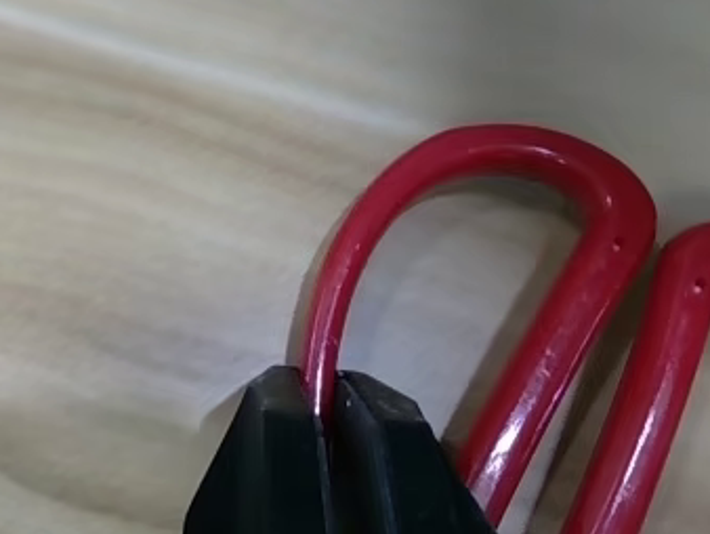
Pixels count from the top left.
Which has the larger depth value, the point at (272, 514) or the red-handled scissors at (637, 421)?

The red-handled scissors at (637, 421)

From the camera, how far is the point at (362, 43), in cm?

13.6 cm

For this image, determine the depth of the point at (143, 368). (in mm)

125 mm

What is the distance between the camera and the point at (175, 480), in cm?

12.2 cm

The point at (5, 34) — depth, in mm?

131 mm

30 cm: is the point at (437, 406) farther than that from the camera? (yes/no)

No

